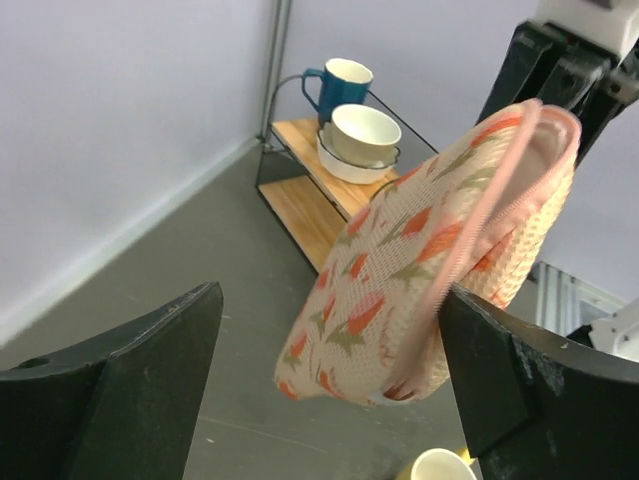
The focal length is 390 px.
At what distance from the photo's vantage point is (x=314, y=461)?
0.51m

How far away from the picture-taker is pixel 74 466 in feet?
0.23

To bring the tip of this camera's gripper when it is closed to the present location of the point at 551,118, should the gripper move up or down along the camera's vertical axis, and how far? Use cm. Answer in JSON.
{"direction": "up", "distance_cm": 6.6}

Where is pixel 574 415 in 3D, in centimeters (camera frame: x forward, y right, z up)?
(6.5, 4.2, -2.9)

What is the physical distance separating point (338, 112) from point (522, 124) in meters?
0.51

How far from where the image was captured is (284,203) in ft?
2.63

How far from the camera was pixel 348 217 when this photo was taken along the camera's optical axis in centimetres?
59.2

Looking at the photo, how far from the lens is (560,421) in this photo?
6.9 centimetres

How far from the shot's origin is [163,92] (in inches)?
24.36

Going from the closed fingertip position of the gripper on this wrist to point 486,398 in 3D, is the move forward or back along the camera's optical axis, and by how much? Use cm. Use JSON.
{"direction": "back", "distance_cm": 4.8}

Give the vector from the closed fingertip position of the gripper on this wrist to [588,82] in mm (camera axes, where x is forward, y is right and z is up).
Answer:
(59, 141, 104)

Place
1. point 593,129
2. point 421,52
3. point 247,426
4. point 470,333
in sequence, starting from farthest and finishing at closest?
point 421,52, point 247,426, point 593,129, point 470,333

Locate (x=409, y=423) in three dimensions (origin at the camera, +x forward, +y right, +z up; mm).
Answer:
(570, 125, -269)

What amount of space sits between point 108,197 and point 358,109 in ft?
1.41

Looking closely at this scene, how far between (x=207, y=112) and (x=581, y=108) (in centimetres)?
66.9

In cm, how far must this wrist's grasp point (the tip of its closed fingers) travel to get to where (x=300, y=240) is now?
59.7

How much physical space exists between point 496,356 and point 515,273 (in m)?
0.06

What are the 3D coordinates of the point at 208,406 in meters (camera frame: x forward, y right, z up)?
(0.520, -0.156, -0.222)

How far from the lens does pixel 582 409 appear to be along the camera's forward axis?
63 mm

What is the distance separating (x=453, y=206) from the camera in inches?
5.65

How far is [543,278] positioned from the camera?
2.788 ft

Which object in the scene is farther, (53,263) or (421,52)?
(421,52)

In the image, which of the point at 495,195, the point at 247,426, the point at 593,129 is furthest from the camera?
the point at 247,426

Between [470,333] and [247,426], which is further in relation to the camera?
[247,426]

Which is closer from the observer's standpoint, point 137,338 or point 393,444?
point 137,338

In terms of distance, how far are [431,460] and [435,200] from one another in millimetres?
416

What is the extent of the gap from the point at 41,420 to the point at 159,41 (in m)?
0.63
